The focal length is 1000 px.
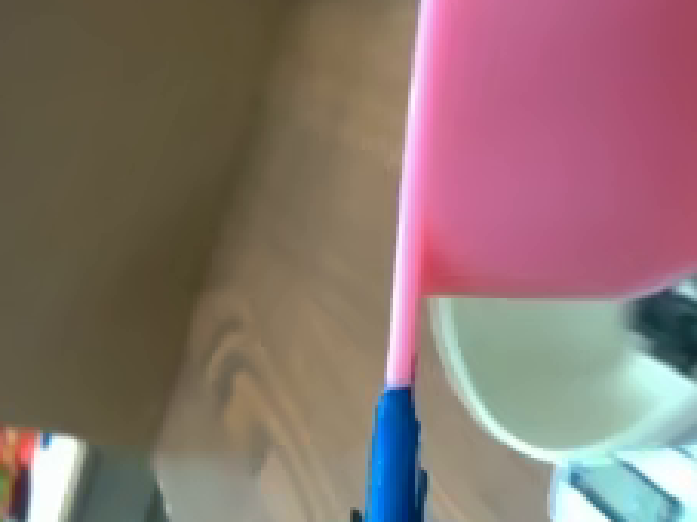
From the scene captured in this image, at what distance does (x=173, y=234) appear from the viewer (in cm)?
102.9

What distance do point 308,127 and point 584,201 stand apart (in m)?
0.755

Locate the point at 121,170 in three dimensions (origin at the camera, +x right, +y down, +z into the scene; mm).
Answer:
(-223, -90, 993)

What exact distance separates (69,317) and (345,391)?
1.528ft

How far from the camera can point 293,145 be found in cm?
87.3

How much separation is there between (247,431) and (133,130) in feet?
1.106

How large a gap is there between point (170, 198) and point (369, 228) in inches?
15.72

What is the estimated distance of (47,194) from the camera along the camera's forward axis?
3.213 ft

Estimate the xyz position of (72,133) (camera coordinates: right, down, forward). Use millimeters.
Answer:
(-265, -124, 970)

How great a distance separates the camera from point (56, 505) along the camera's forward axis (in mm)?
2267

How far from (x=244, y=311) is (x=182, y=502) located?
0.655 feet

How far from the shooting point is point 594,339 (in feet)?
1.080

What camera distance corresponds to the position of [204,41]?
3.220ft

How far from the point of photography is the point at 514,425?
285mm

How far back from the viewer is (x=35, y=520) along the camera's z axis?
237.1 cm

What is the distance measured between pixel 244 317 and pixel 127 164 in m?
0.215

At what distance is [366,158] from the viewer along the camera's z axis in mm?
702

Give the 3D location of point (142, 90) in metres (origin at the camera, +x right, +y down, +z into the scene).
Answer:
(-0.200, -0.167, 0.978)
